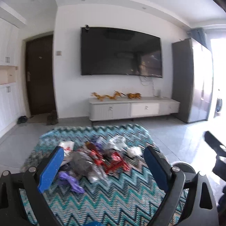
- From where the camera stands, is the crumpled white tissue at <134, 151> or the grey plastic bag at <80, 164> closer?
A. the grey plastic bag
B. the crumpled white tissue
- A
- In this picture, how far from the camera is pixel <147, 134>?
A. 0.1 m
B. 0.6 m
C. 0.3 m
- B
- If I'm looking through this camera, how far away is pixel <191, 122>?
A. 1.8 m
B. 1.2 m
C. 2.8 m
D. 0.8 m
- A
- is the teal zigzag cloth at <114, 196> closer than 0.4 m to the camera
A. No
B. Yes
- B
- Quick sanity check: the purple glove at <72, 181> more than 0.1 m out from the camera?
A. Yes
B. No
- A
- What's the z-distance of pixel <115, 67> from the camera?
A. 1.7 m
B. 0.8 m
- A
